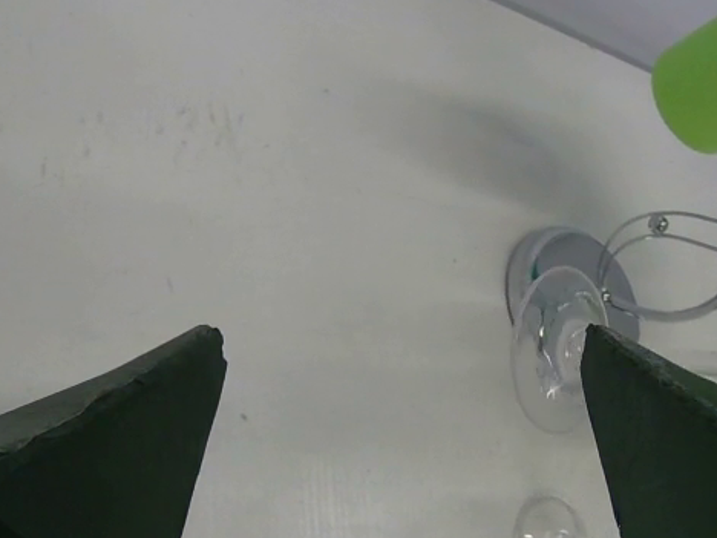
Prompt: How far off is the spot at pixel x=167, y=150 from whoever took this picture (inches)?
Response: 15.6in

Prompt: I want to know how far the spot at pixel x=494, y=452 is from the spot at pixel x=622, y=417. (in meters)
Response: 0.344m

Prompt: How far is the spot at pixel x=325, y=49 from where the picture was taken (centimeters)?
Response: 48.9cm

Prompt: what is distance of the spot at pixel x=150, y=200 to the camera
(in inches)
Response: 15.0in

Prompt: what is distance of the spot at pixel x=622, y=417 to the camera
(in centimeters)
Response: 11.6cm

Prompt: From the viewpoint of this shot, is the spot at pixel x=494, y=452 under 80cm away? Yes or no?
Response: yes

